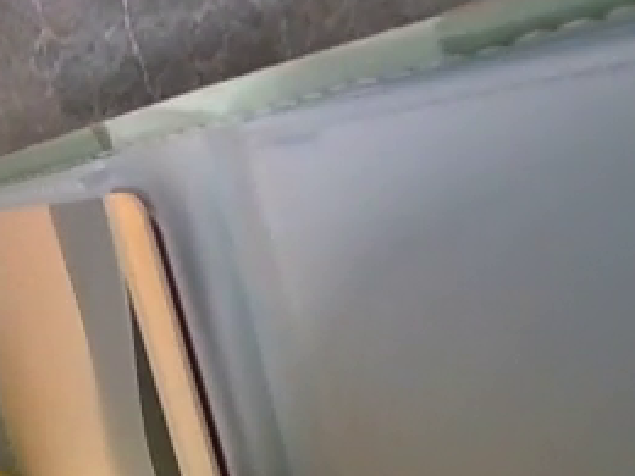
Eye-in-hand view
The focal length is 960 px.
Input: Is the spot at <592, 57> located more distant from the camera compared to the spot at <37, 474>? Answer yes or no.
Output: no
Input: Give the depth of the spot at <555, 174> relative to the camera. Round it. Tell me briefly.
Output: Roughly 3 inches from the viewpoint.
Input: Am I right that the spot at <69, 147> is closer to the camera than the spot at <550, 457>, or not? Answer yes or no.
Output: no
